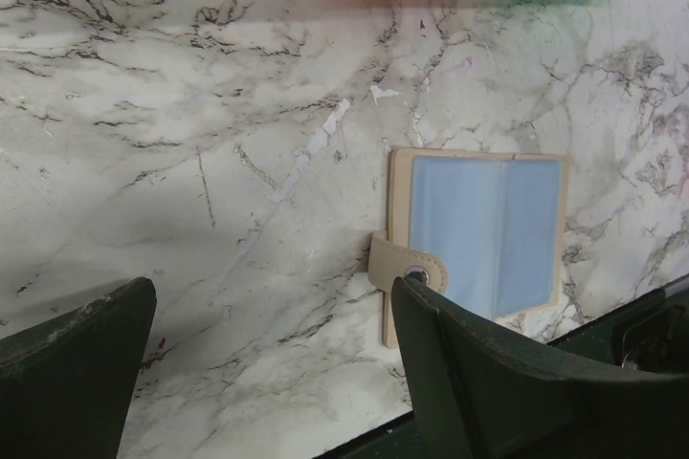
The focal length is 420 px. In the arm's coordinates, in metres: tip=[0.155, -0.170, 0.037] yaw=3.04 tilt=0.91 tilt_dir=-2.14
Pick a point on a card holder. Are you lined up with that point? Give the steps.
Card holder: pixel (477, 203)
Going straight down, the gripper lands at: (243, 274)
Error right in the picture ~ 0.140 m
Error up in the picture ~ 0.028 m
Picture right, in the arm's axes = (cos(yaw), sin(yaw)) = (cos(3.04), sin(3.04)) = (-0.995, 0.101)
Picture up, in the arm's axes = (-sin(yaw), cos(yaw)) = (-0.101, -0.995)
Move = error right * picture right + error up * picture up = 0.140 * (-0.995, 0.101) + 0.028 * (-0.101, -0.995) = (-0.142, -0.014) m
Goal = tip + move = (0.155, -0.170) + (-0.142, -0.014) = (0.013, -0.184) m
Length of the move = sqrt((-0.142)**2 + (-0.014)**2) = 0.143 m
Lined up (within 0.02 m)? 0.143 >= 0.02, so no
